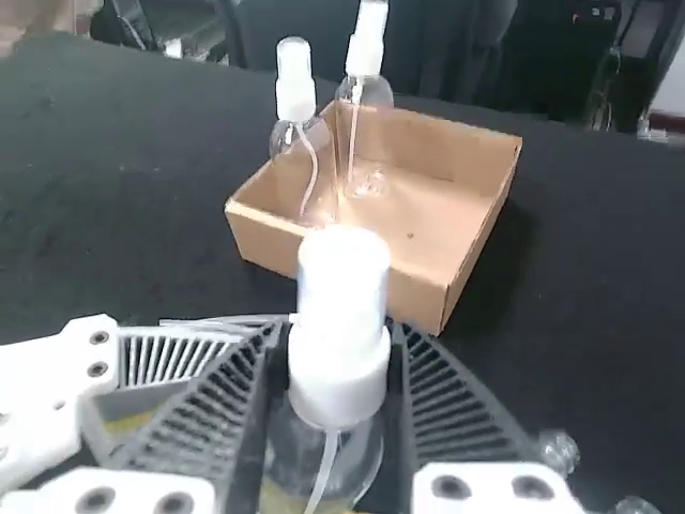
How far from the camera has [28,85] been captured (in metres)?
0.496

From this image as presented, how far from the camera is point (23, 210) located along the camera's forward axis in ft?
1.240

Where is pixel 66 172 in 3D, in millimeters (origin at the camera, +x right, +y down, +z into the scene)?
(-224, -66, 404)

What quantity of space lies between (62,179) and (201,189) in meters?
0.119

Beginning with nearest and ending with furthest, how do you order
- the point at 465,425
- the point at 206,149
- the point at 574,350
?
the point at 465,425, the point at 574,350, the point at 206,149

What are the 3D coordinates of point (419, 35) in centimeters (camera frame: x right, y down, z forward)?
(11.1, -28.9, 64.9)

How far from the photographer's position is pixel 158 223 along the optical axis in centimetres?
36.2

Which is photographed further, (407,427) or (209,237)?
(209,237)

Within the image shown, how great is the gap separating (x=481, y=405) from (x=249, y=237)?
8.87 inches

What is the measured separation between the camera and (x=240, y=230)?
302 mm

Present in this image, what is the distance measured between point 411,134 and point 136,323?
0.757ft

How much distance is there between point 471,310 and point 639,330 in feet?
0.321

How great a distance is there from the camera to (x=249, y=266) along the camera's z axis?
0.332 meters

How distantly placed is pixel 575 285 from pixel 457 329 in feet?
0.279

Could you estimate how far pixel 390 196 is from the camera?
367mm

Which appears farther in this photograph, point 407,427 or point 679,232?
point 679,232

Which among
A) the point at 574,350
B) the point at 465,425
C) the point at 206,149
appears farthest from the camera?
the point at 206,149

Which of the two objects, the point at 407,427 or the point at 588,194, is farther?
the point at 588,194

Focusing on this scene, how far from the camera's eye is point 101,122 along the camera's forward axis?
447 millimetres

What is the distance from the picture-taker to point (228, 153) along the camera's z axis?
1.350 feet

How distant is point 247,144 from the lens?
1.372 feet

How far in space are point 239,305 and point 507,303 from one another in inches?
6.72

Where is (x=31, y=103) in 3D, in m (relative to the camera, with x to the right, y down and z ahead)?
(-0.297, -0.146, 0.474)
